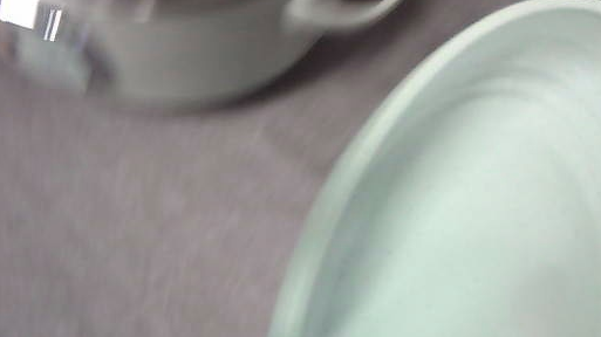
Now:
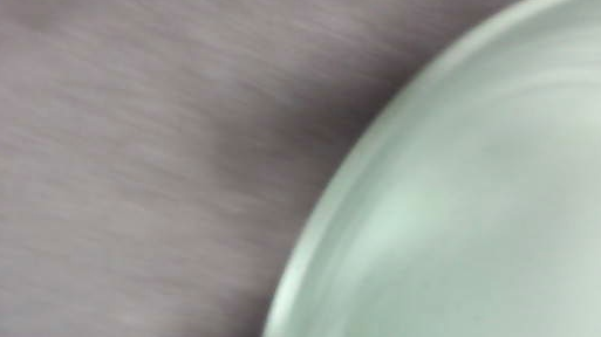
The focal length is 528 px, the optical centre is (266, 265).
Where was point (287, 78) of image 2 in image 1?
[100, 221]
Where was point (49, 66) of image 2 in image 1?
[10, 237]
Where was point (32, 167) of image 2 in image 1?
[8, 275]
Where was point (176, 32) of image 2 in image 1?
[54, 214]
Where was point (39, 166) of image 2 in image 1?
[10, 274]
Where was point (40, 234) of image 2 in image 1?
[14, 300]
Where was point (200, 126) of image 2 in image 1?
[70, 246]
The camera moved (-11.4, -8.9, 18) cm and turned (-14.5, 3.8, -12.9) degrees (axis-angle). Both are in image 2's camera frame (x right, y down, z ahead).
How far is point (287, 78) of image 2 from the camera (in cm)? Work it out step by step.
Same point in image 1: (100, 221)
Lens distortion: small
With the camera's turn undone = (100, 221) rotated by (14.5, -3.8, 12.9) degrees = (80, 34)
Parallax in x = 80 − 287 = -207 px
Pixels from centre = 80 − 266 = -186 px
Depth = (focal length × move right − pixels from centre × move ahead) / parallax = (528 × (-11.4) − (-186) × 18) / (-207) = (-6019.2 − (-3348)) / (-207) = -2671.2 / (-207) = 12.9 cm
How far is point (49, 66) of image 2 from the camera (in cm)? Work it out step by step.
Same point in image 1: (10, 237)
Lens distortion: small
With the camera's turn undone = (10, 237) rotated by (14.5, -3.8, 12.9) degrees = (-23, 28)
Parallax in x = -23 − 49 = -72 px
Pixels from centre = -23 − 266 = -289 px
Depth = (focal length × move right − pixels from centre × move ahead) / parallax = (528 × (-11.4) − (-289) × 18) / (-72) = (-6019.2 − (-5202)) / (-72) = -817.2 / (-72) = 11.4 cm
